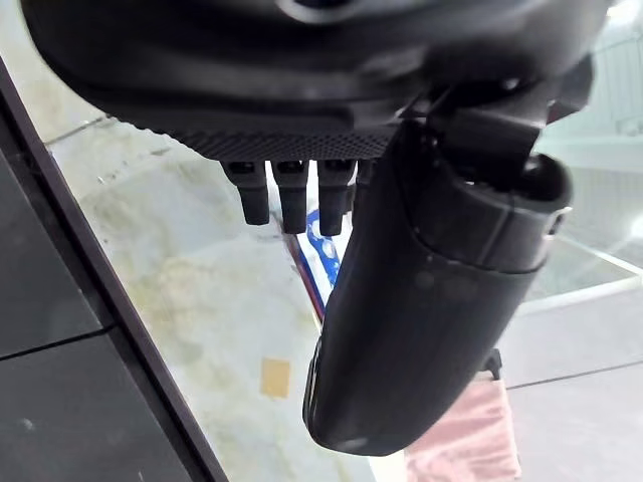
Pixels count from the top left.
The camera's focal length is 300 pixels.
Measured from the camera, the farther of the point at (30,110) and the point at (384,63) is the point at (30,110).
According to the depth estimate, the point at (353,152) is 81 mm from the camera.
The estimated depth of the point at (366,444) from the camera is 81 mm.
